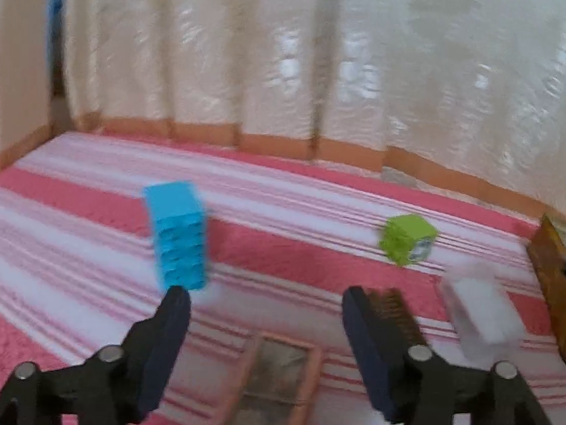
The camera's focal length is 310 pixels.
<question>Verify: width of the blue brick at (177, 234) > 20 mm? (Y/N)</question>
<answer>Y</answer>
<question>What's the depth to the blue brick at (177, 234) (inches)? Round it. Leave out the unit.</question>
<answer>7</answer>
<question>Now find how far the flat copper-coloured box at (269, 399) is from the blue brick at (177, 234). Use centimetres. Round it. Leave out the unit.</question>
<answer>10</answer>
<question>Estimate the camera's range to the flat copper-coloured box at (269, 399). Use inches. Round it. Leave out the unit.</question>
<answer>5</answer>
